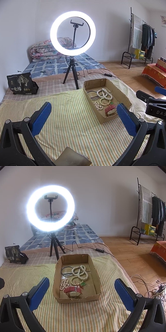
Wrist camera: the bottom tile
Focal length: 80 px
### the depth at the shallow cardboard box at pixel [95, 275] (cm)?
32.0 cm

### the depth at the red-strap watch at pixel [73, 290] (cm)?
24.0 cm

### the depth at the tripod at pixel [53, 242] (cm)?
46.1 cm

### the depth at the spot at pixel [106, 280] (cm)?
34.5 cm

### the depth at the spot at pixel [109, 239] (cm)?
172.4 cm

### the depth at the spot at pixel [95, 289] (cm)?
29.8 cm

